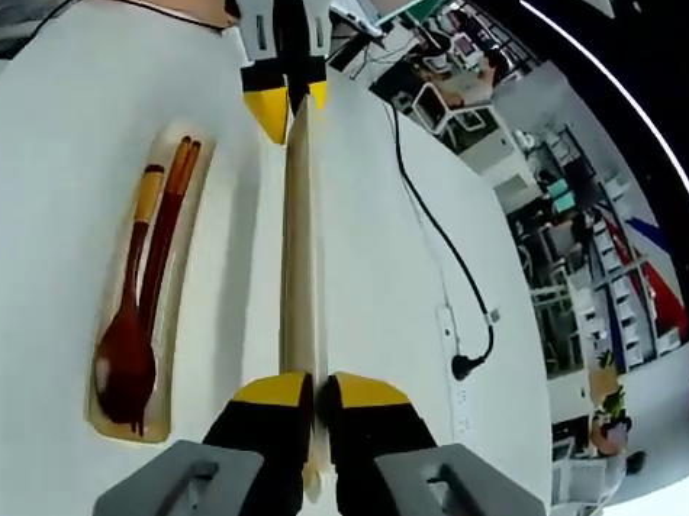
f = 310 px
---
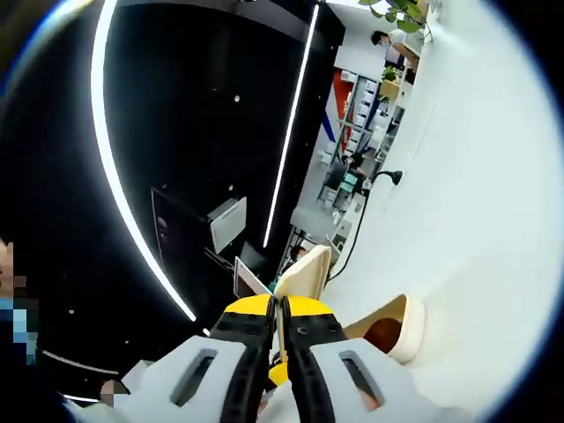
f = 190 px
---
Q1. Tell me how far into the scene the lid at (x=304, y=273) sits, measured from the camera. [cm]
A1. Depth: 12.7 cm.

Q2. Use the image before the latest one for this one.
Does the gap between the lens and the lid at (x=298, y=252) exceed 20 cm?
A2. No.

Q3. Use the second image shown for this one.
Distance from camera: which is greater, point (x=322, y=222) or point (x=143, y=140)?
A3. point (x=322, y=222)

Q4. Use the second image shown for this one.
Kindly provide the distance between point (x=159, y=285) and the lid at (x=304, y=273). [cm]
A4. I get 350.4 cm.

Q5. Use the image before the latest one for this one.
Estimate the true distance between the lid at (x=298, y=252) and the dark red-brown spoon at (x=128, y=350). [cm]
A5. Close to 11.7 cm.

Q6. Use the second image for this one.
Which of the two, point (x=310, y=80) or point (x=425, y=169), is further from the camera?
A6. Point (x=310, y=80) is farther.

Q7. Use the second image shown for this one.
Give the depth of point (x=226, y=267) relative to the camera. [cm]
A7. Depth: 87.4 cm.

